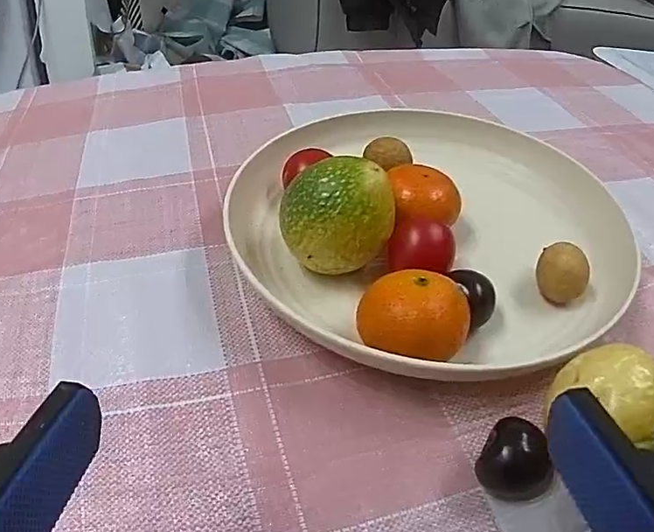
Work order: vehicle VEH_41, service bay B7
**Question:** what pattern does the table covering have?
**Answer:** It has a pink and white check with thin white lines running through it.

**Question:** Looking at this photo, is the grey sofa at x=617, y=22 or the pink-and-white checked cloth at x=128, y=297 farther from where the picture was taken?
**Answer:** When the grey sofa at x=617, y=22 and the pink-and-white checked cloth at x=128, y=297 are compared by camera distance, the farther is the grey sofa.

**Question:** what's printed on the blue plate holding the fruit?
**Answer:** The plate is cream rather than blue, and no print shows on it.

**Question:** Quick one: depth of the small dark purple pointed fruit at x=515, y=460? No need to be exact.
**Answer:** Along the camera's viewing axis, the small dark purple pointed fruit at x=515, y=460 is 153 mm out.

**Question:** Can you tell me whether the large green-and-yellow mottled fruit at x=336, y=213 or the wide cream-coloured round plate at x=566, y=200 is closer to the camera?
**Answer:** The large green-and-yellow mottled fruit at x=336, y=213 and the wide cream-coloured round plate at x=566, y=200 differ in depth, and the closer of them is the large green-and-yellow mottled fruit.

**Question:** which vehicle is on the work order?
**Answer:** The work order lists vehicle VEH_41.

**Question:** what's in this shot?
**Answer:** A cream plate of assorted fruit on a checked tablecloth, with a dark fruit and a yellow fruit beside it and two blue gripper fingers at the bottom edge.

